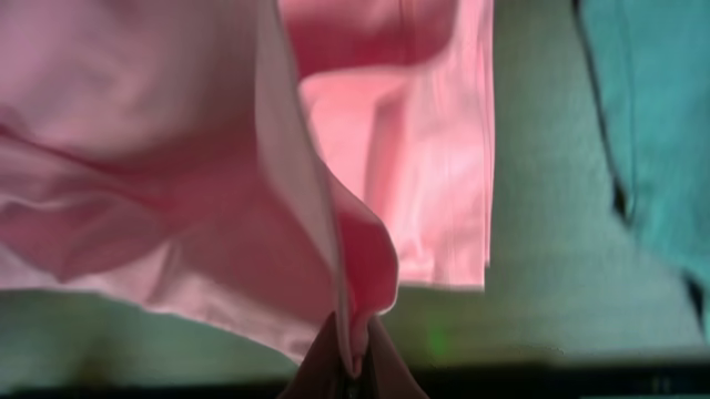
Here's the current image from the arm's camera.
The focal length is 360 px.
Query: How far off is the surface at (581,326) from whoever took this picture?
(1) 22.7 cm
(2) 168.5 cm
(3) 44.2 cm
(4) 86.3 cm
Result: (1)
Query: Which is further into the scene, the surface at (551,299) or the surface at (479,261)?
(1) the surface at (479,261)
(2) the surface at (551,299)
Result: (2)
Query: Compute the depth of the surface at (291,26) in camera coordinates.
(1) 6.5 cm
(2) 13.3 cm
Result: (2)
Query: Let me know the depth of the surface at (44,357).
(1) 84.8 cm
(2) 39.3 cm
(3) 8.5 cm
(4) 18.2 cm
Result: (2)
Query: Is the surface at (113,231) nearer than 36 cm to the camera or not?
(1) No
(2) Yes
Result: (2)
Query: depth of the surface at (347,341)
(1) 3.4 cm
(2) 7.5 cm
Result: (2)
